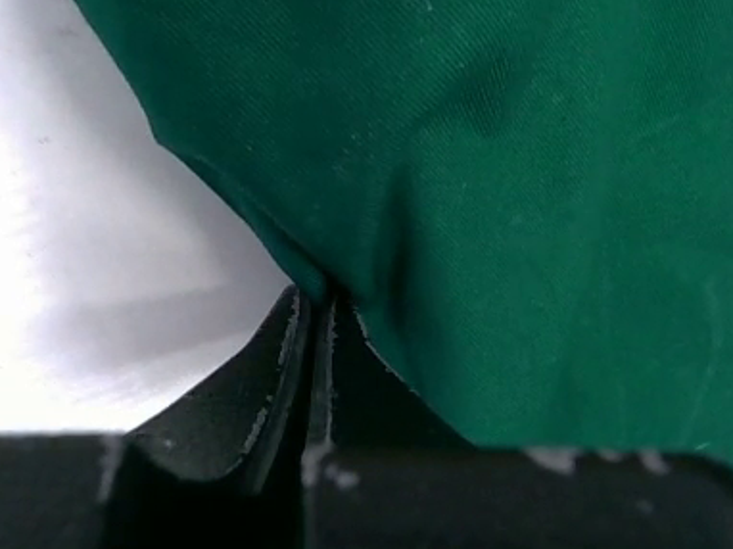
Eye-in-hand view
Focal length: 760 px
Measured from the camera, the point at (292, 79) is 120 millimeters away.
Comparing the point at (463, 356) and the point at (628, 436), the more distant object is the point at (628, 436).
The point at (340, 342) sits 110 millimeters from the camera.
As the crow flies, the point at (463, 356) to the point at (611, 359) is 46 millimeters.
